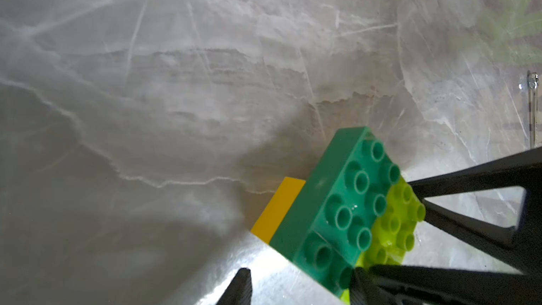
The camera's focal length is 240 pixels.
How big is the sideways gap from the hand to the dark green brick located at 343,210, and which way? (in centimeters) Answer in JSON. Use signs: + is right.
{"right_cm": 1.8}
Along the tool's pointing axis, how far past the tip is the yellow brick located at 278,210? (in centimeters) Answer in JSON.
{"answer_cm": 2.7}
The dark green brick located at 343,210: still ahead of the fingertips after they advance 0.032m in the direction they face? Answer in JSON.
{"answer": false}
